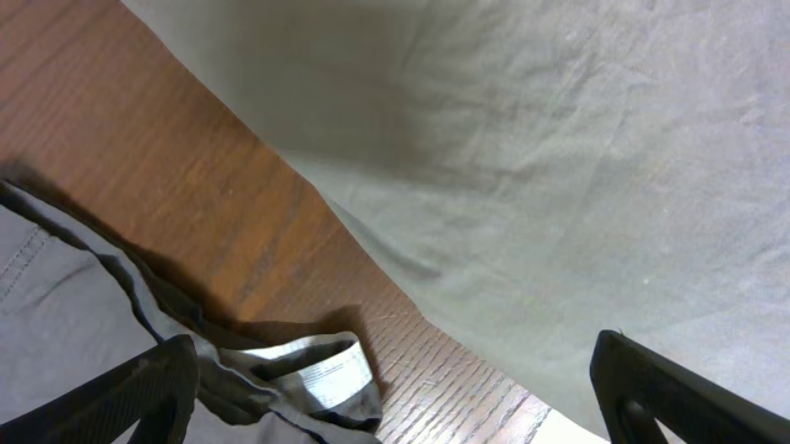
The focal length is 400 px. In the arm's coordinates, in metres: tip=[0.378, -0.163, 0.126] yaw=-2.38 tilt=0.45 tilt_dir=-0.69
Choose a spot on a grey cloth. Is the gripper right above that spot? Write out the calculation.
Grey cloth: pixel (87, 301)
Where the gripper would land: (404, 294)
Error right in the picture ~ -0.193 m
Error up in the picture ~ -0.012 m
Picture right, in the arm's axes = (cos(yaw), sin(yaw)) = (cos(-2.38), sin(-2.38)) = (-0.724, -0.690)
Picture up, in the arm's axes = (-sin(yaw), cos(yaw)) = (0.690, -0.724)
Move = error right * picture right + error up * picture up = -0.193 * (-0.724, -0.690) + (-0.012) * (0.690, -0.724) = (0.131, 0.142) m
Target = tip + move = (0.378, -0.163) + (0.131, 0.142) = (0.509, -0.021) m
Length of the move = sqrt(0.131**2 + 0.142**2) = 0.193 m
Lined up (within 0.02 m)? 0.193 >= 0.02, so no
